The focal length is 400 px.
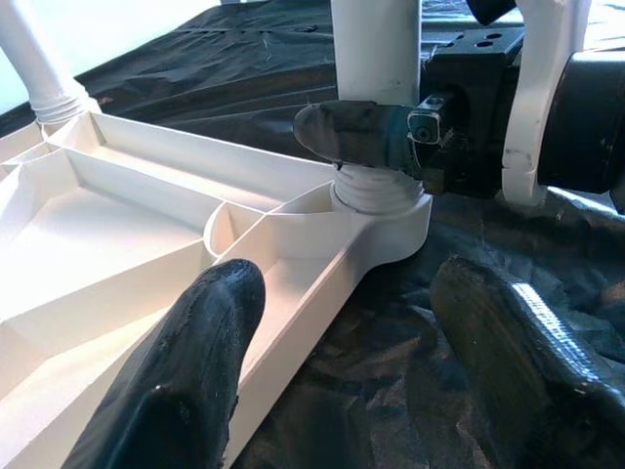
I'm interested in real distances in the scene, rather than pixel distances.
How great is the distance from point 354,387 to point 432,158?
0.328 ft

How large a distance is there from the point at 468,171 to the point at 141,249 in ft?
0.62

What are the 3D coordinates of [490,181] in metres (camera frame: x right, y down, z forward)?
(0.067, -0.021, 0.154)

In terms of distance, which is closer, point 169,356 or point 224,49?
point 169,356

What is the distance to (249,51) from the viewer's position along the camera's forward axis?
0.51m

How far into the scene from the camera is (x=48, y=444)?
139 millimetres

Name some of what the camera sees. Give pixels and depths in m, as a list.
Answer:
- leg (376, 50): 0.162 m

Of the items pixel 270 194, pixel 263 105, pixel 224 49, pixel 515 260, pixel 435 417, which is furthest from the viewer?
pixel 224 49

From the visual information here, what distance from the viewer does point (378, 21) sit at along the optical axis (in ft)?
0.51

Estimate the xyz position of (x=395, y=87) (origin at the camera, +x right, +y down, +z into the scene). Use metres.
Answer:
(0.033, -0.063, 0.169)

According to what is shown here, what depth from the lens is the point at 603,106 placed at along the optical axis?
12.2 cm

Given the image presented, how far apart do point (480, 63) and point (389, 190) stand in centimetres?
7.1

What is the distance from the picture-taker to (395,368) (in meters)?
0.17

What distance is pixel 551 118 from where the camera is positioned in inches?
5.07

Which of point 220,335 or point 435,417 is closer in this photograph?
point 220,335

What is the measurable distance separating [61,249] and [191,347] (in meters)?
0.24

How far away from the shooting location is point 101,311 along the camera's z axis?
19.3 cm

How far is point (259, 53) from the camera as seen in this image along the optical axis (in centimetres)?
49.5
